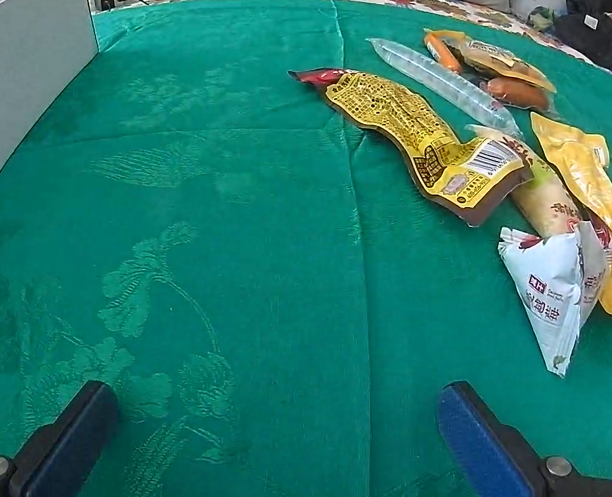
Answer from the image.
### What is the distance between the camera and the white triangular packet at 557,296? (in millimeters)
~114 millimeters

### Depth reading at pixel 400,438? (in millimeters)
~102 millimeters

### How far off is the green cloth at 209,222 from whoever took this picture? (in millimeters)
~155 millimeters

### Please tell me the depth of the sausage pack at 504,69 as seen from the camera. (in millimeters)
~247 millimeters

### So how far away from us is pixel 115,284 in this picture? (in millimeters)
~132 millimeters

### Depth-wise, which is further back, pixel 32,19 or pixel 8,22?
Pixel 32,19

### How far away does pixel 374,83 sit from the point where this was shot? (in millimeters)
~224 millimeters

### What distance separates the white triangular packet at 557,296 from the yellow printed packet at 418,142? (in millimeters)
~106 millimeters

